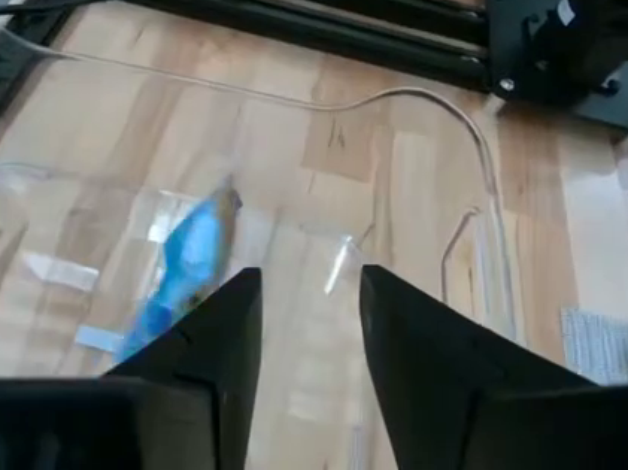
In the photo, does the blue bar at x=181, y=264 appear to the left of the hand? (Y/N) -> Y.
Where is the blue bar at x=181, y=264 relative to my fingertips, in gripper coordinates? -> Left 5.8 centimeters, down 6.0 centimeters, forward 13.1 centimeters.
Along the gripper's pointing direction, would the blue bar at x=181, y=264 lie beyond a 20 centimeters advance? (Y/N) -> N.
